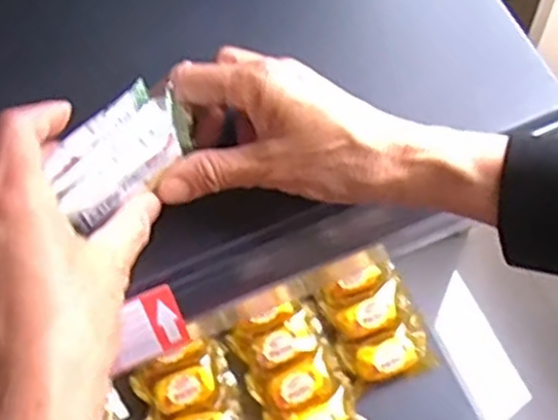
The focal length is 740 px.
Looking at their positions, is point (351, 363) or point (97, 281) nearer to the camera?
point (97, 281)

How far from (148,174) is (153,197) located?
0.063ft

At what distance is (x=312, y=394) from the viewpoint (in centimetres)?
90.0

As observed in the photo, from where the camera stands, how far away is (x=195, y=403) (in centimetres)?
91.2

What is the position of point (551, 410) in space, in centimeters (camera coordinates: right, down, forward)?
(67.5, 49.6, 182.7)

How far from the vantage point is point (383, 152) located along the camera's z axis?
0.36m

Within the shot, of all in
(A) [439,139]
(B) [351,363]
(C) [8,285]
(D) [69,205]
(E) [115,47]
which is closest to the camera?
(C) [8,285]

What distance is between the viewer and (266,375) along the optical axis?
3.040 feet

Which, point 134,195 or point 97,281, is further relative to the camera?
point 134,195

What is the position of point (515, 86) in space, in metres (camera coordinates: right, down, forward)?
(0.152, -0.079, 0.472)

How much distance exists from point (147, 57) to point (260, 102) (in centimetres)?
22.3

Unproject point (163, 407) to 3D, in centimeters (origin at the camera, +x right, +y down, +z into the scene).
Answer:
(-13.9, 23.7, 90.6)

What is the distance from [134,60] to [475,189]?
0.31 meters

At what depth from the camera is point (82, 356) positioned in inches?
11.83

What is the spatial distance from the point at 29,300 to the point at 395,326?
0.71m

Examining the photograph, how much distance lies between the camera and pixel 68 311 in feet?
1.00

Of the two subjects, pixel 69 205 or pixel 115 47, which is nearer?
pixel 69 205

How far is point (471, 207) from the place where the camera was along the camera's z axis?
0.36 meters

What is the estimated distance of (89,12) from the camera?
0.53 metres

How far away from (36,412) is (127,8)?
34.0 cm

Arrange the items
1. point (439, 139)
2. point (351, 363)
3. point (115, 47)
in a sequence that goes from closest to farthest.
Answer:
point (439, 139) < point (115, 47) < point (351, 363)

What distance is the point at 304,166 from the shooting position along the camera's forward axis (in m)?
0.36

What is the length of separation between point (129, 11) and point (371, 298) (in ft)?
1.74
